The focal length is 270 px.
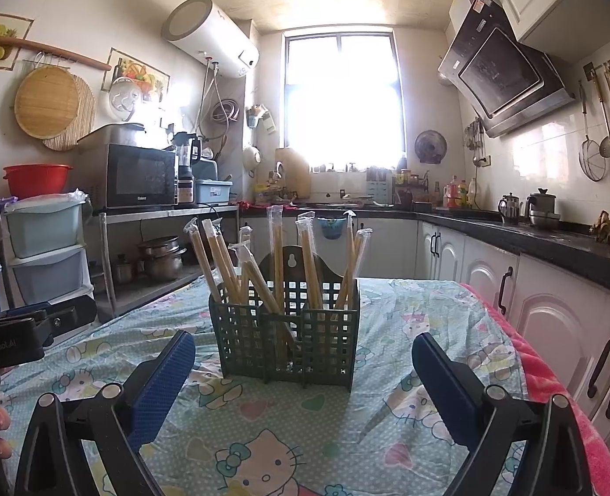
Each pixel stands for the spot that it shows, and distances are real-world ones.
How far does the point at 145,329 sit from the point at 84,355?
135 mm

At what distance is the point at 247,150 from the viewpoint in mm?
2160

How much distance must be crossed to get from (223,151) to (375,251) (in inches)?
57.51

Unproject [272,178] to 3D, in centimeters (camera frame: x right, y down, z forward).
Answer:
(-24.8, -53.6, 202.7)

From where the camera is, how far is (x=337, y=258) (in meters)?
1.812

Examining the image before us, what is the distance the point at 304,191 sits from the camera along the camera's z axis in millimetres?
2301

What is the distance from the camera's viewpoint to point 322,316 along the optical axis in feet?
0.930

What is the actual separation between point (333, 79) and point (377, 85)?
424mm

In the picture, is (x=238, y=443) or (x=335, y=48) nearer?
(x=238, y=443)

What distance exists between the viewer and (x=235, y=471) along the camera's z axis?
0.547 feet

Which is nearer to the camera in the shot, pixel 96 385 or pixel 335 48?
pixel 96 385

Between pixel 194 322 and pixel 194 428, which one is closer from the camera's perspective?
pixel 194 428

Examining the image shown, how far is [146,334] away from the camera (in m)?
0.399

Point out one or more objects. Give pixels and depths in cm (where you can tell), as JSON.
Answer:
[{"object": "pink towel", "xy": [594, 450]}, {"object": "chopsticks", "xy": [278, 264], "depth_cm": 34.7}]

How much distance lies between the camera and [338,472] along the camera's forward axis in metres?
0.169

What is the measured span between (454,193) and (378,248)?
72.6 centimetres

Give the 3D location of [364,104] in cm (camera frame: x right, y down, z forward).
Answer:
(55.6, -134.3, 222.0)

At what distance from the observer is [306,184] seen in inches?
90.28
